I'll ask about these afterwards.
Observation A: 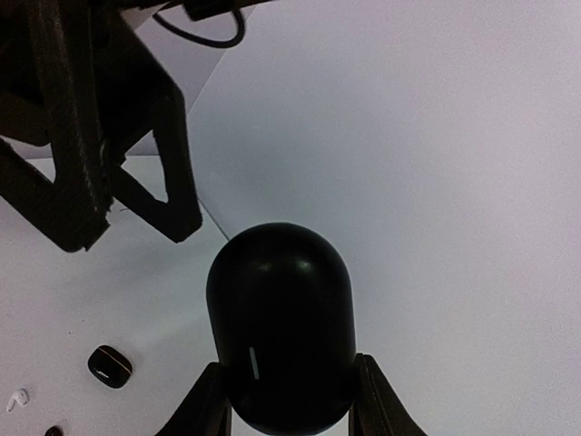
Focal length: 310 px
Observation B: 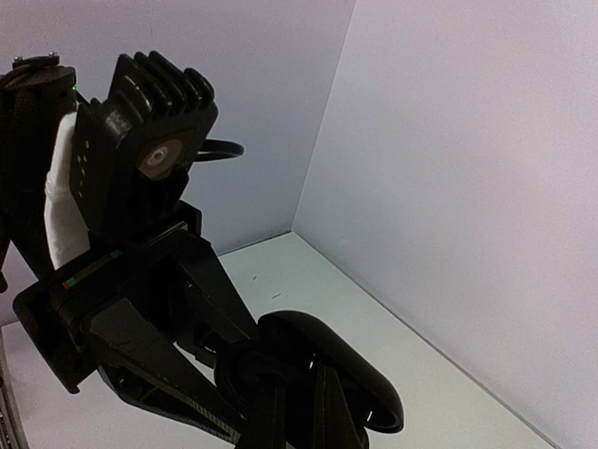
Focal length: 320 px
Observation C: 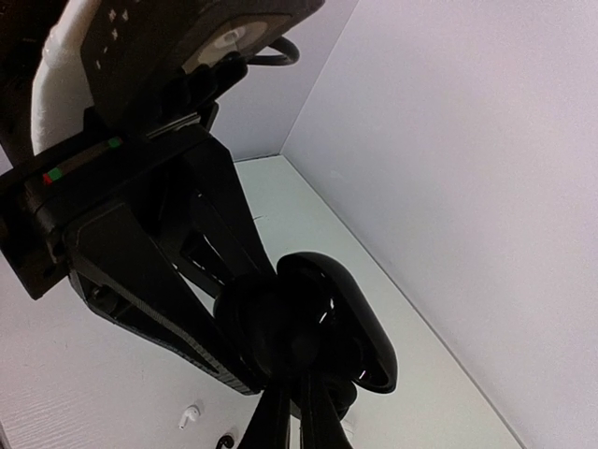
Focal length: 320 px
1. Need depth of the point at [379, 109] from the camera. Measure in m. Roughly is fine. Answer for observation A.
about 0.47 m
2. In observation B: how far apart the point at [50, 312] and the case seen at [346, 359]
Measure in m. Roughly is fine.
about 0.11 m
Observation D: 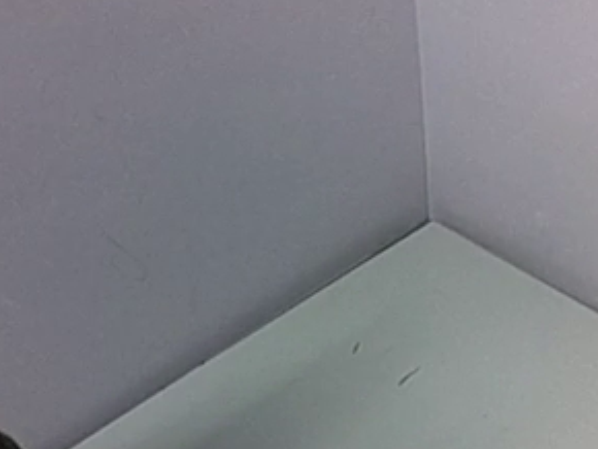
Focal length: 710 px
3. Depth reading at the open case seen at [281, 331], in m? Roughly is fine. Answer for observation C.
about 0.09 m
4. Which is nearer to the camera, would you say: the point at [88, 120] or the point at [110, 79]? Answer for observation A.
the point at [88, 120]
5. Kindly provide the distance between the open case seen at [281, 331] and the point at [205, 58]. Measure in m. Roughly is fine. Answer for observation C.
about 0.08 m
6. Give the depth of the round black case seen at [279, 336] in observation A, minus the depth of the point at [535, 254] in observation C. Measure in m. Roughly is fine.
-0.36 m
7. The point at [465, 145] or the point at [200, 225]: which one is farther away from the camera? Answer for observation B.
the point at [465, 145]
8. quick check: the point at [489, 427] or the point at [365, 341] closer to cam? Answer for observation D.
the point at [489, 427]
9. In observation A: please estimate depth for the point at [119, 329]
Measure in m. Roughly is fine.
about 0.37 m
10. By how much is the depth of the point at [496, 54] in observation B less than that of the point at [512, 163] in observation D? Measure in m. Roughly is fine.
0.28 m
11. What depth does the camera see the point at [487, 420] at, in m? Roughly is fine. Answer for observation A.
about 0.43 m
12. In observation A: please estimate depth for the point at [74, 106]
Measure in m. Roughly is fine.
about 0.06 m
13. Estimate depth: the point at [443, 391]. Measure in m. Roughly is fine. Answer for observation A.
about 0.47 m
